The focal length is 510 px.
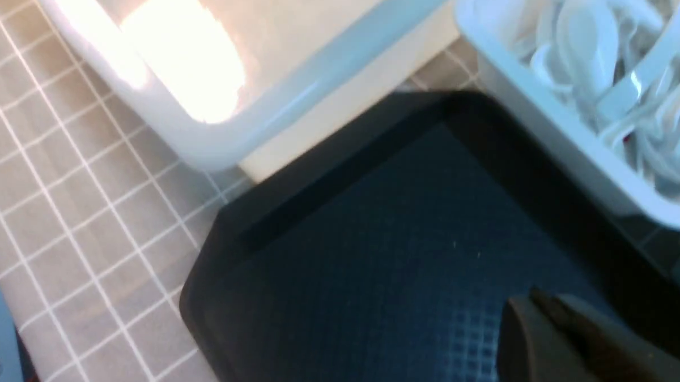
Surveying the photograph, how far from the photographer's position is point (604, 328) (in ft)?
0.299

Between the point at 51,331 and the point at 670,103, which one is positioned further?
the point at 51,331

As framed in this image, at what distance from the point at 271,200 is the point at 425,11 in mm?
175

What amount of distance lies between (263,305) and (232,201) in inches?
3.26

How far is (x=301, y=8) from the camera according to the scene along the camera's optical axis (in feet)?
1.633

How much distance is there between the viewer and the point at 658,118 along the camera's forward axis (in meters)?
0.334

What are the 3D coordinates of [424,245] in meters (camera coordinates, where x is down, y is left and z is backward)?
(0.043, -0.066, -0.400)

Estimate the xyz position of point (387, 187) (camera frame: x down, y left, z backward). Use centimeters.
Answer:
(-0.3, -3.9, -42.0)

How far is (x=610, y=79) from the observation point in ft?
1.176

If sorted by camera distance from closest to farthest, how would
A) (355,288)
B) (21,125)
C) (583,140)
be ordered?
(583,140) → (355,288) → (21,125)

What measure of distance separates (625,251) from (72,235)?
1.433 ft

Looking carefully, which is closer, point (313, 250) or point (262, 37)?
point (313, 250)

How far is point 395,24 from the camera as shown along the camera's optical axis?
319mm

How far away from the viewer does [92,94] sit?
18.75 inches

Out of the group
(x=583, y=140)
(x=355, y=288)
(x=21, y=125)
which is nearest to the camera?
(x=583, y=140)

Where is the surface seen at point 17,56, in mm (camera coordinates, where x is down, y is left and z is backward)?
(-128, 305, -499)

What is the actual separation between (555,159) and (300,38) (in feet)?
0.825

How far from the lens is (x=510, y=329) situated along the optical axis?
4.03 inches

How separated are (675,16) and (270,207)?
12.56 inches

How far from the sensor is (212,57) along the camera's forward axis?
485 millimetres

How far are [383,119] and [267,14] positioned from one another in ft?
0.572

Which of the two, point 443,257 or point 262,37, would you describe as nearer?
point 443,257

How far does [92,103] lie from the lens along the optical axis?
47.3cm
